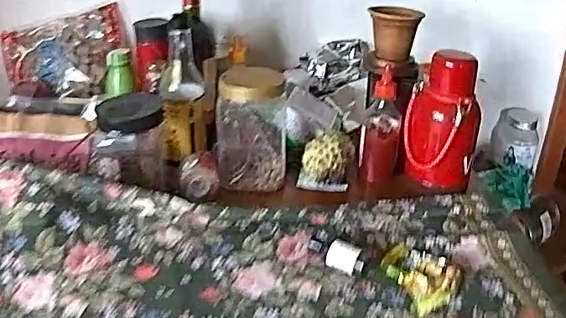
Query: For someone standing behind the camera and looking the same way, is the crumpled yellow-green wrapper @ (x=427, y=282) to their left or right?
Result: right
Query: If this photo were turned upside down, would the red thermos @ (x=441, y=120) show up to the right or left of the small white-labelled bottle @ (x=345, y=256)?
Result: left
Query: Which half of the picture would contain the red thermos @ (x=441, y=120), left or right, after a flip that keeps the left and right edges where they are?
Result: right
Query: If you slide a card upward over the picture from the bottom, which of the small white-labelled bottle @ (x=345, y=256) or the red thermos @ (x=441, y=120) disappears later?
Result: the red thermos
